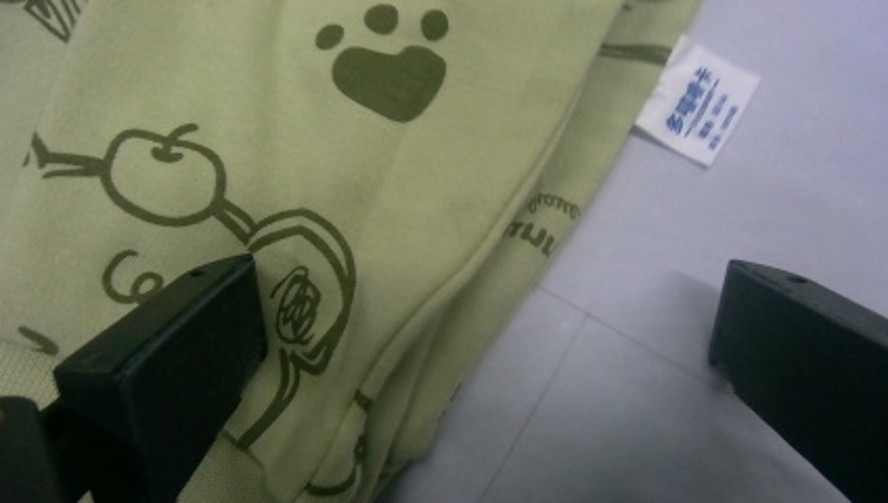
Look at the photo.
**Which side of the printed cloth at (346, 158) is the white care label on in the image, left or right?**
right

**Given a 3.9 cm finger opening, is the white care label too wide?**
No

